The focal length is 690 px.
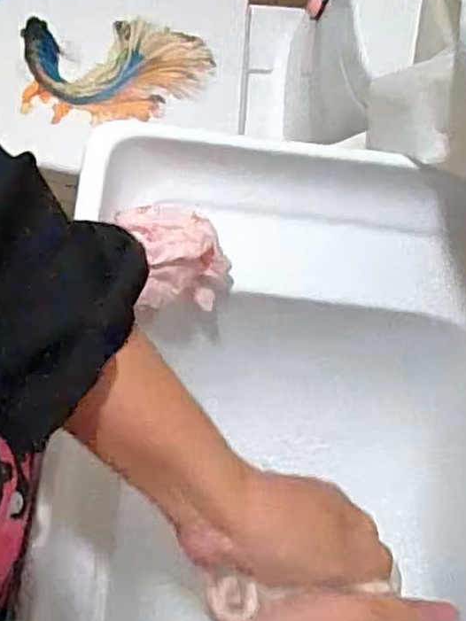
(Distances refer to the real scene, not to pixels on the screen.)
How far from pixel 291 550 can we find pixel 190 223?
0.265 meters

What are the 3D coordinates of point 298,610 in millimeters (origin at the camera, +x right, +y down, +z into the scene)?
(31, 151, 382)

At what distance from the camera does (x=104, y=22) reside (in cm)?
97.1

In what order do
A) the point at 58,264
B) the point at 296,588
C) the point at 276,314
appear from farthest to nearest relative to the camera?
1. the point at 276,314
2. the point at 296,588
3. the point at 58,264

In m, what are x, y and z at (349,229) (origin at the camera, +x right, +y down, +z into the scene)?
(0.099, -0.071, 0.601)

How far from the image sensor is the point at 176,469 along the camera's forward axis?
0.354m

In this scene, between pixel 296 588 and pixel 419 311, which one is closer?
pixel 296 588

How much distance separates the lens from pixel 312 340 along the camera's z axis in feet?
2.137

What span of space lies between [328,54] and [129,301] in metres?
0.784

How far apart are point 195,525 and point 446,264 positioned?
0.352 metres

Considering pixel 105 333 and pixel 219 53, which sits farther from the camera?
pixel 219 53

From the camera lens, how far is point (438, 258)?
61.2cm

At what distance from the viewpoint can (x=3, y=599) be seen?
44.9cm

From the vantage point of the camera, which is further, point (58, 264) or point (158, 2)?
point (158, 2)

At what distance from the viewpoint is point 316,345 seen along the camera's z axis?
653 millimetres

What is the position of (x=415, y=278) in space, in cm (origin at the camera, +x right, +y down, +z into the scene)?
(15.3, -2.9, 60.7)

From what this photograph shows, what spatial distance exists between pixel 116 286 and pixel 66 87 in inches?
27.04

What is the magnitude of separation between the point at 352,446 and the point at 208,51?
597 mm

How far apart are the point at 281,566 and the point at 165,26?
32.61 inches

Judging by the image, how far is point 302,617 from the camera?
0.380 metres

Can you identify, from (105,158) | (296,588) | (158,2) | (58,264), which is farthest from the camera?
(158,2)

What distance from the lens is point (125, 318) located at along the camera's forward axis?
0.367 metres

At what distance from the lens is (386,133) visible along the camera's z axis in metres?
0.575
